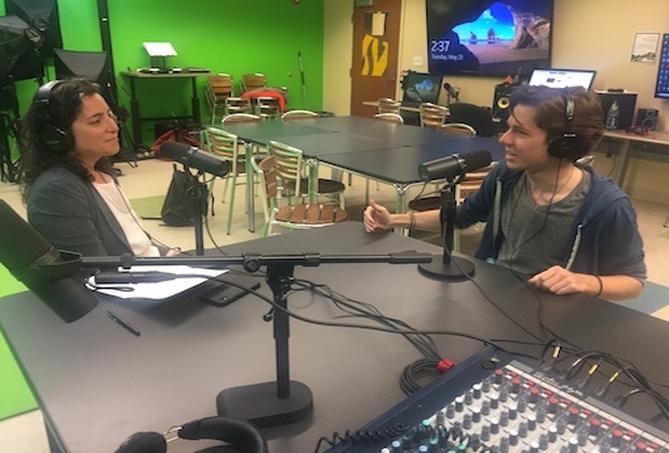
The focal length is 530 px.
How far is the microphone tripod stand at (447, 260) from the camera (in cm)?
144.5
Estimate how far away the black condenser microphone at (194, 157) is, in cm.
142.5
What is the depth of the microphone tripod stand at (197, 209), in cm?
143.8
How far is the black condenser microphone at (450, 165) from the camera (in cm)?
138.0
